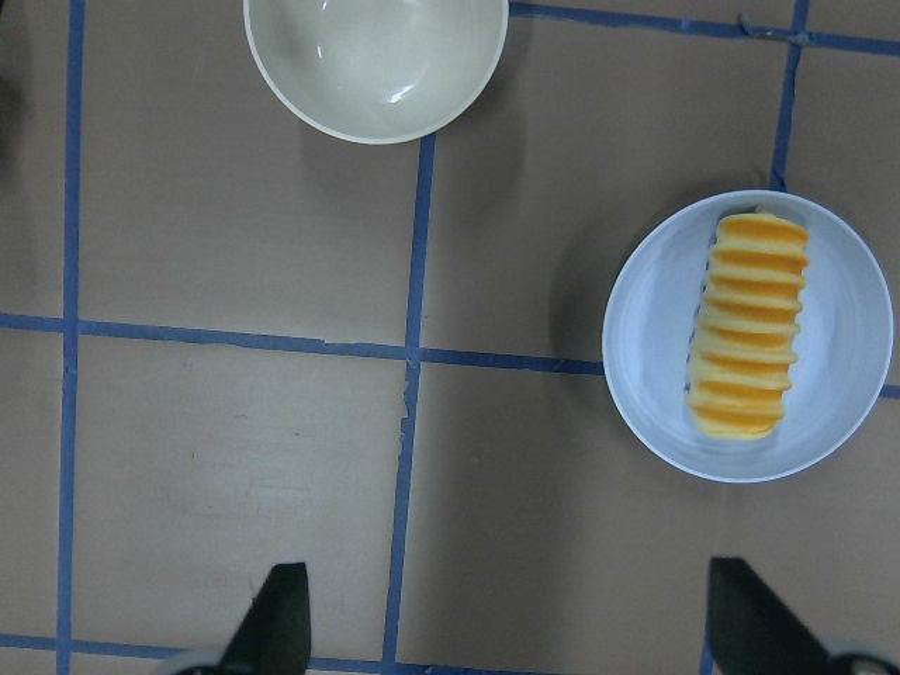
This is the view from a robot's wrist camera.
The longest visible dimension of the bread @ <746, 343> is 5.9 inches.
The plate @ <647, 352> lies at roughly 18.4 inches from the camera.
